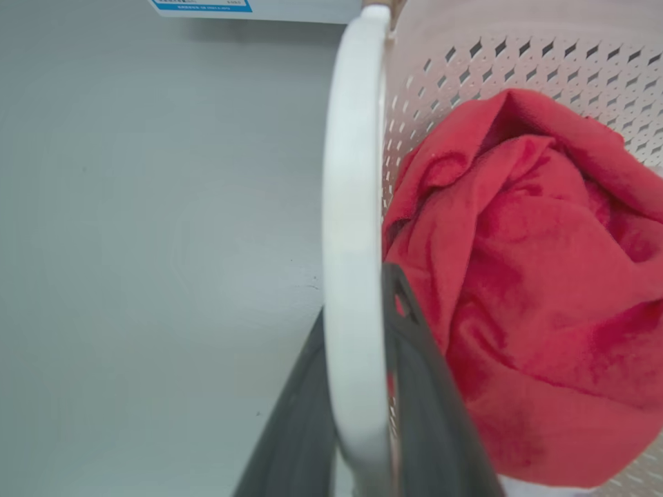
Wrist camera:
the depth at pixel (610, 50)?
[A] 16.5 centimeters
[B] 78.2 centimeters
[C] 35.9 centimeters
[A] 16.5 centimeters
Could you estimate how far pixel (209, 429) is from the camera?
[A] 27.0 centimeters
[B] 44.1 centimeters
[A] 27.0 centimeters
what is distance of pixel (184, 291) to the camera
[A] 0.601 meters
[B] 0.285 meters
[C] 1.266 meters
[B] 0.285 meters
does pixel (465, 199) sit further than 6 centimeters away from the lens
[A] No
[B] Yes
[B] Yes
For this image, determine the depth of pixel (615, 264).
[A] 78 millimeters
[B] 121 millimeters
[B] 121 millimeters
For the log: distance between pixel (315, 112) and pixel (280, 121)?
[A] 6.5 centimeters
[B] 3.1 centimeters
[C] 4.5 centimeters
[B] 3.1 centimeters
